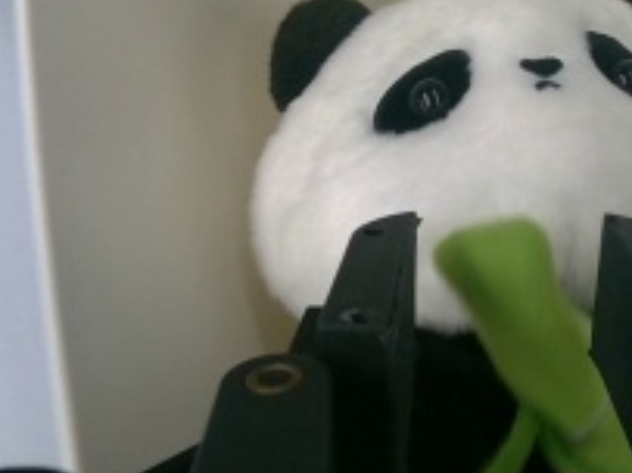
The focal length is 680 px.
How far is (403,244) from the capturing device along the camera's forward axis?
0.309ft

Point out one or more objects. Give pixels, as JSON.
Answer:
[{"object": "panda", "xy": [515, 141]}, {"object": "green cloth leaf", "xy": [530, 297]}]

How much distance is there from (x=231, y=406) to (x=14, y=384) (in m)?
0.263

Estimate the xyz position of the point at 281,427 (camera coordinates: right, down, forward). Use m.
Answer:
(-0.003, 0.018, 0.064)

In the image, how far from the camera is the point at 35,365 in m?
0.301

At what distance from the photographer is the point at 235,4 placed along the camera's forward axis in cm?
21.8

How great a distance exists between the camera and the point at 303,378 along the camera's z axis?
7.1cm

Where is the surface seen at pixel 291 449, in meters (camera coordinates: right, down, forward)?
(-0.002, 0.019, 0.061)

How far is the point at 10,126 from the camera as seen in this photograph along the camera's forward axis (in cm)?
32.4

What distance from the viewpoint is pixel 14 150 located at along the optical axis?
0.321 m

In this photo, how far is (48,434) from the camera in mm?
294

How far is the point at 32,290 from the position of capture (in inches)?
12.09
